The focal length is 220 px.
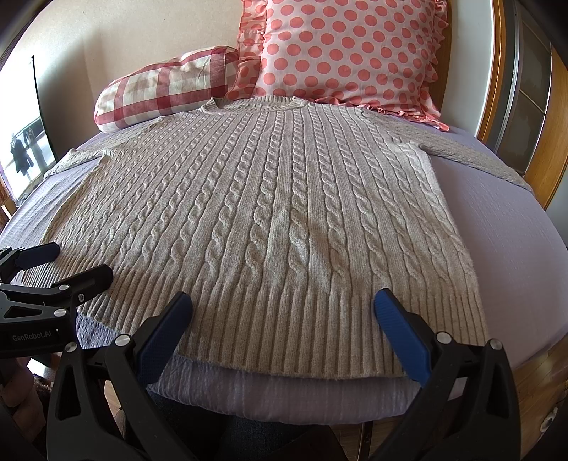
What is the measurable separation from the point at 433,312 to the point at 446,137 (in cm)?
43.3

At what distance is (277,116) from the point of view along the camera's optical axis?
1.109ft

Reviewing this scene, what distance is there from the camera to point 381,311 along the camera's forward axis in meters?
0.101

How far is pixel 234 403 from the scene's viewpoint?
0.267ft

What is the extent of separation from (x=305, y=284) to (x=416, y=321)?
0.217ft

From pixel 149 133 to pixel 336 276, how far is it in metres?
0.404

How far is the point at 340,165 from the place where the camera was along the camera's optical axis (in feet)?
0.708

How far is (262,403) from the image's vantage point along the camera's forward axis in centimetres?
8.2

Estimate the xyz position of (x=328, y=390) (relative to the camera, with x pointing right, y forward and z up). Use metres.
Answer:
(0.022, 0.085, -0.078)

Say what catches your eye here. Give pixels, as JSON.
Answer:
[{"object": "window", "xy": [25, 156]}]

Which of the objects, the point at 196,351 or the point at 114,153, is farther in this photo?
the point at 114,153

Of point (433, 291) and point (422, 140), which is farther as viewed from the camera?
point (422, 140)

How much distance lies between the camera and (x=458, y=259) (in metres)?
0.127

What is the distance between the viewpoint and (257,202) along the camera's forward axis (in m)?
0.175

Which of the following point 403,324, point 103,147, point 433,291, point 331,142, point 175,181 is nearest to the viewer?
point 403,324

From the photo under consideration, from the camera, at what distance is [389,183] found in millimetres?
195

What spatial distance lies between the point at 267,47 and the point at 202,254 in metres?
0.451

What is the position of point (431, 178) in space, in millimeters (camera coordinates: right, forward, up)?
(159, 193, 57)
